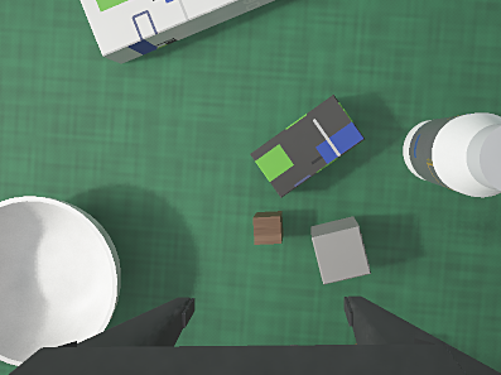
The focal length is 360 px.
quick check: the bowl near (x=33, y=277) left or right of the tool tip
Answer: left
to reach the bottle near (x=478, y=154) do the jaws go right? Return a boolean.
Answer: true
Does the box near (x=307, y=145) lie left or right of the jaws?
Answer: right
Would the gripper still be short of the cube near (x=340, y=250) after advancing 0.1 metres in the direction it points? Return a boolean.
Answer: false
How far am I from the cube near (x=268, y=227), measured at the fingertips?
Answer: about 8.6 centimetres
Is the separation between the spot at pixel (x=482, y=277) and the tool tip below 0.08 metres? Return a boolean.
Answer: false
